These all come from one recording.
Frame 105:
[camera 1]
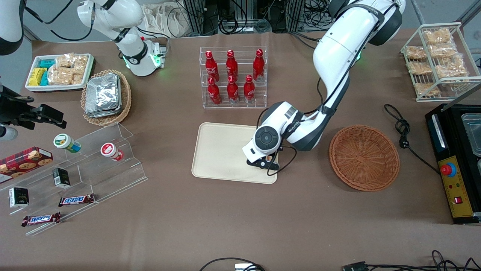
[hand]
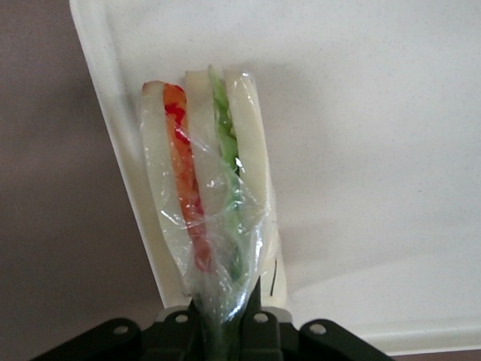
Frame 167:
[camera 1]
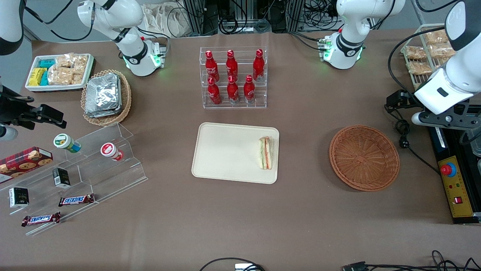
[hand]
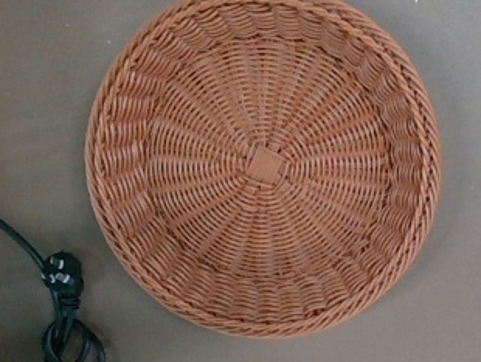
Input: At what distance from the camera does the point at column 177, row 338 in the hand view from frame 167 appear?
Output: 0.597 metres
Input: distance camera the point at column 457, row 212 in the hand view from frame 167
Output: 0.537 metres
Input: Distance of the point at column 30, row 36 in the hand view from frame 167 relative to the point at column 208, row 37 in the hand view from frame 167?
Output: 0.163 metres
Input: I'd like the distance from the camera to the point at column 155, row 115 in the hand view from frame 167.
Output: 0.548 metres
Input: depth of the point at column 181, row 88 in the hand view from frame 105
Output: 0.158 metres
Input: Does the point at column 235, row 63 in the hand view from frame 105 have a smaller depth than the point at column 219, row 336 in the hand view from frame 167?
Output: yes
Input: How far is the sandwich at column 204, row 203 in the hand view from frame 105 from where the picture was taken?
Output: 0.137 metres
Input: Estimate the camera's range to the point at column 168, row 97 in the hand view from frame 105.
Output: 0.155 metres
